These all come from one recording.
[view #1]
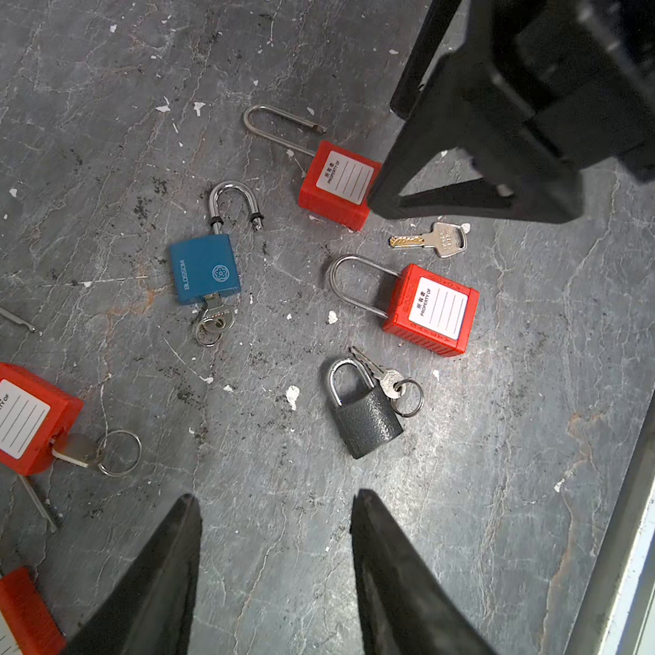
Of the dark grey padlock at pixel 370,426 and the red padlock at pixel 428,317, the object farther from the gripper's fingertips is the red padlock.
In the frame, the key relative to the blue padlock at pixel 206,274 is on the right.
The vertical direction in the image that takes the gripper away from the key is down.
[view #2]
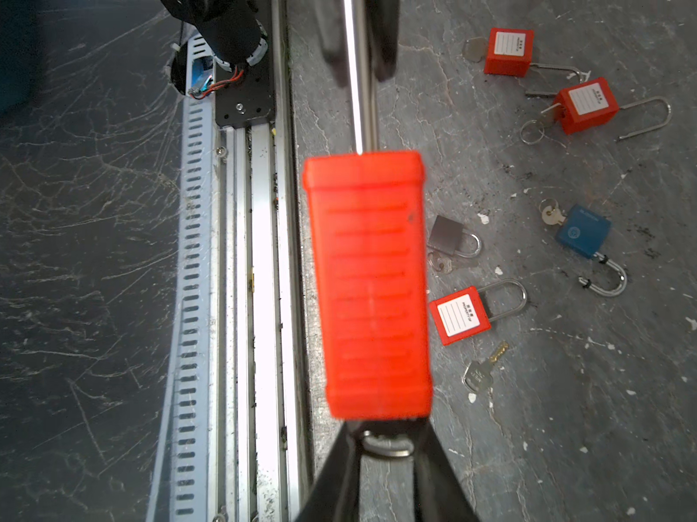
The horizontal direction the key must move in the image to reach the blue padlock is right.
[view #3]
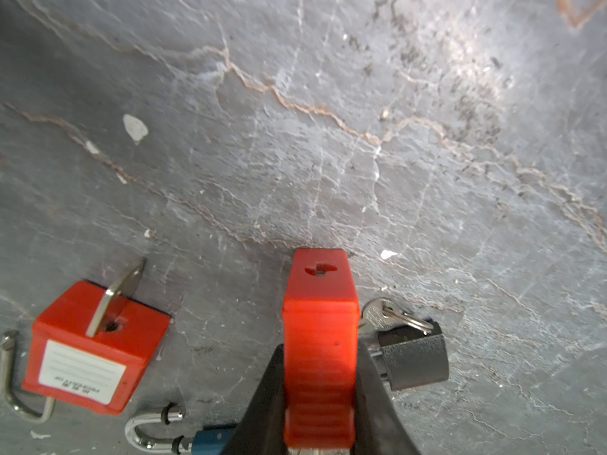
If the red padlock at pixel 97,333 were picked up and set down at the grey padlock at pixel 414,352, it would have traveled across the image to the right.
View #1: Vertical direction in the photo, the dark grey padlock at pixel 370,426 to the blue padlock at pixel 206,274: up.
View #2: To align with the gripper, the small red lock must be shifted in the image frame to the left.
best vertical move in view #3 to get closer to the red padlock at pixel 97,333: up
